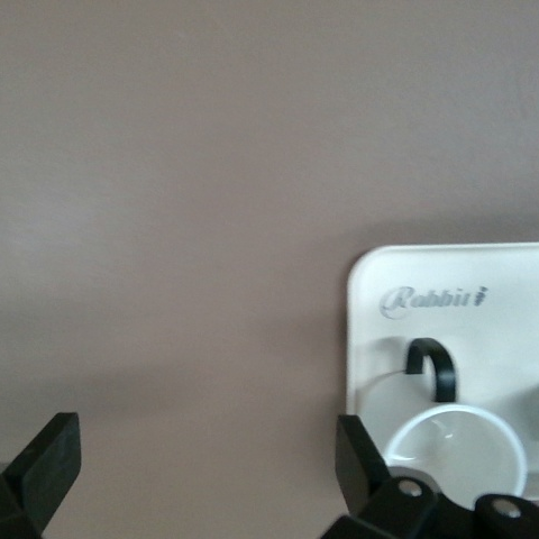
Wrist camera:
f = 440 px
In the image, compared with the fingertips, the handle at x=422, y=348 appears higher.
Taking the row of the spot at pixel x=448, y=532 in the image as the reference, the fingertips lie above it.
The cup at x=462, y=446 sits 301 millimetres from the gripper's fingertips.
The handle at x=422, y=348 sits 213 millimetres from the gripper's fingertips.
